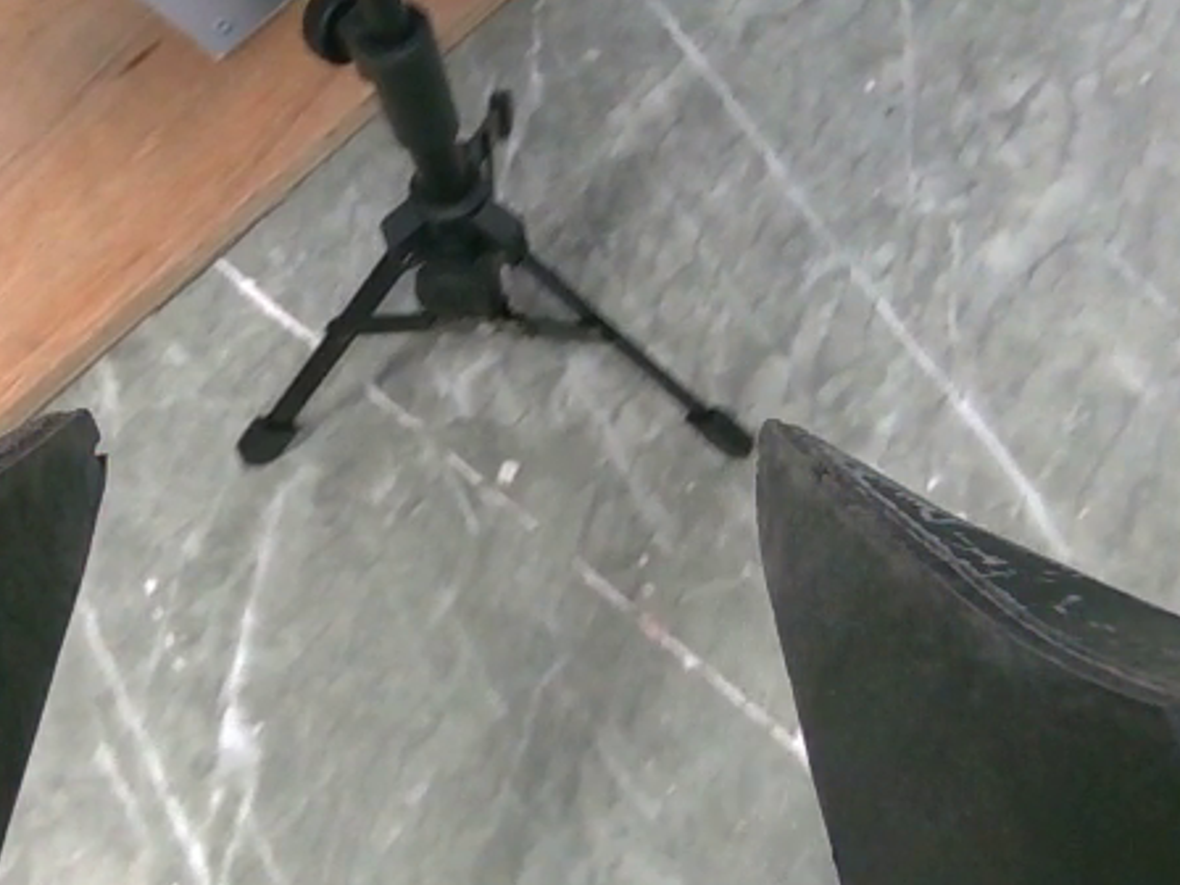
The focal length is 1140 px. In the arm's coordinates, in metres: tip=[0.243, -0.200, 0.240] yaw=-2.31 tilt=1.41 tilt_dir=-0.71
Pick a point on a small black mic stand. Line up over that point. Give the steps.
Small black mic stand: at (435, 212)
Spot straight below the gripper: (582, 737)
Gap right in the picture: about -0.027 m
Gap up in the picture: about 0.128 m
Picture right, in the arm's axes = (cos(yaw), sin(yaw)) = (cos(-2.31), sin(-2.31)) = (-0.674, -0.739)
Picture up, in the arm's axes = (-sin(yaw), cos(yaw)) = (0.739, -0.674)
Move = gap right * picture right + gap up * picture up = -0.027 * (-0.674, -0.739) + 0.128 * (0.739, -0.674) = (0.113, -0.066) m
New position = tip + move = (0.243, -0.200) + (0.113, -0.066) = (0.356, -0.266) m
Length of the move = sqrt(0.113^2 + (-0.066)^2) = 0.131 m
Lined up before moving (within 0.02 m)? 0.131 >= 0.02, so no
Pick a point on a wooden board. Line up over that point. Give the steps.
Wooden board: at (40, 146)
Spot straight below the gripper: (582, 737)
Gap right in the picture: about -0.212 m
Gap up in the picture: about 0.234 m
Picture right, in the arm's axes = (cos(yaw), sin(yaw)) = (cos(-2.31), sin(-2.31)) = (-0.674, -0.739)
Picture up, in the arm's axes = (-sin(yaw), cos(yaw)) = (0.739, -0.674)
Move = gap right * picture right + gap up * picture up = -0.212 * (-0.674, -0.739) + 0.234 * (0.739, -0.674) = (0.316, -0.001) m
New position = tip + move = (0.243, -0.200) + (0.316, -0.001) = (0.559, -0.201) m
Length of the move = sqrt(0.316^2 + (-0.001)^2) = 0.316 m
Lined up before moving (within 0.02 m)? 0.316 >= 0.02, so no
